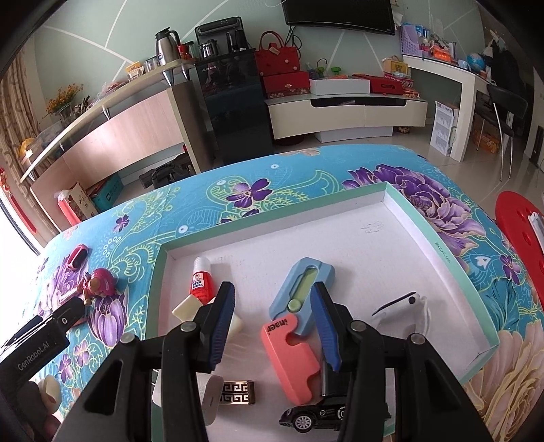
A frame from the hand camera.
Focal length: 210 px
What's the distance to the point at (283,79) from the camera position in inches?
42.2 inches.
Estimate the camera's range to the point at (131,293). (Unit: inches)
8.7 inches.
what is distance between the point at (131,293) and the point at (283,79)
(Unit: inches)
55.0 inches.
